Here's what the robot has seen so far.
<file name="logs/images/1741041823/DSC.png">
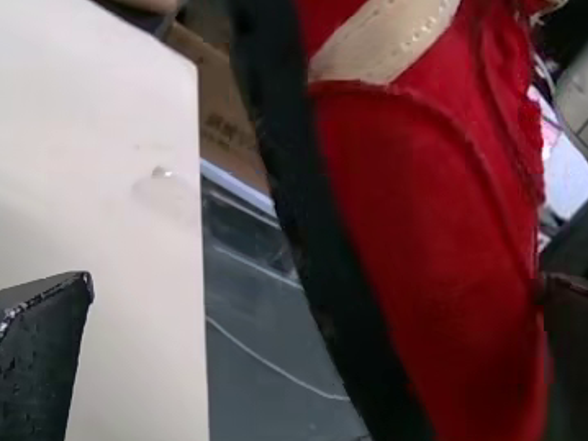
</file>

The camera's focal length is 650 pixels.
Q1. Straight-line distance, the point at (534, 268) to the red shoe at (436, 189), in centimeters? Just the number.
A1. 2.4

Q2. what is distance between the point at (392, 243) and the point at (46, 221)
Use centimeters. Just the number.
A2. 31.9

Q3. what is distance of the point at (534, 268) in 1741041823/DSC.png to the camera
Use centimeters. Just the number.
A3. 10.4

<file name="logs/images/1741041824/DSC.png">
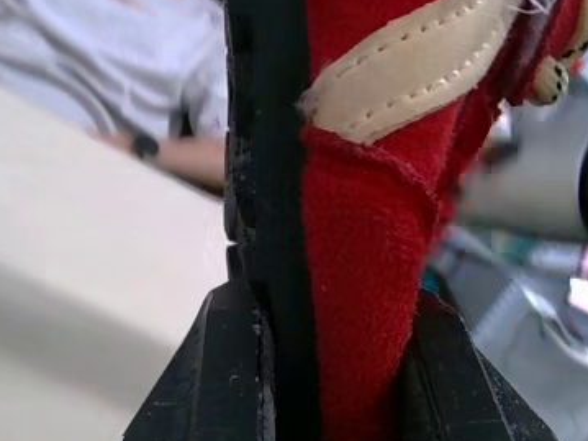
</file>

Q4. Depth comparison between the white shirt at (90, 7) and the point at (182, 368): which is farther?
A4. white shirt at (90, 7)

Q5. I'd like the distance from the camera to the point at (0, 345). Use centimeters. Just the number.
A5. 31.9

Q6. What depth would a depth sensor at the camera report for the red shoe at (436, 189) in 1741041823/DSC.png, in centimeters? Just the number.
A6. 9.3

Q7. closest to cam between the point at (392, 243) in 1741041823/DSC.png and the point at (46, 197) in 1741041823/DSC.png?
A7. point at (392, 243) in 1741041823/DSC.png

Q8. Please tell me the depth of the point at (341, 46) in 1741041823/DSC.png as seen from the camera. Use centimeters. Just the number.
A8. 9.0

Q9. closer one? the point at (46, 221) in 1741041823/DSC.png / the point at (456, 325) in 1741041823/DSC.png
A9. point at (456, 325) in 1741041823/DSC.png

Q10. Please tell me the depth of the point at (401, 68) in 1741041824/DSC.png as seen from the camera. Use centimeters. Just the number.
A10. 7.2

